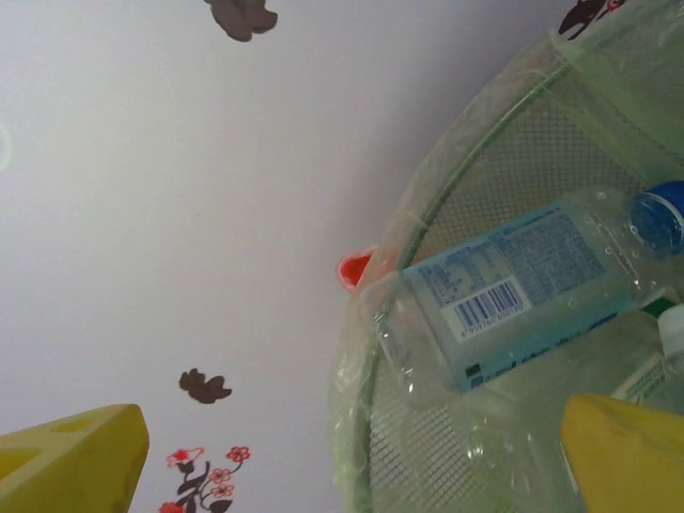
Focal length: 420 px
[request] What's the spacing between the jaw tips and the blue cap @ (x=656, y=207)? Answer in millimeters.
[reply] Approx. 182 mm.
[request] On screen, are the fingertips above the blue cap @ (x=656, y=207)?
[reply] No.
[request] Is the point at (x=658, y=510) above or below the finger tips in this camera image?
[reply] Below.
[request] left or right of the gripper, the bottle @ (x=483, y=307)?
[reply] Right.
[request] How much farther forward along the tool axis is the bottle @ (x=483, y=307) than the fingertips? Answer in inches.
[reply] Approx. 2.8 in.
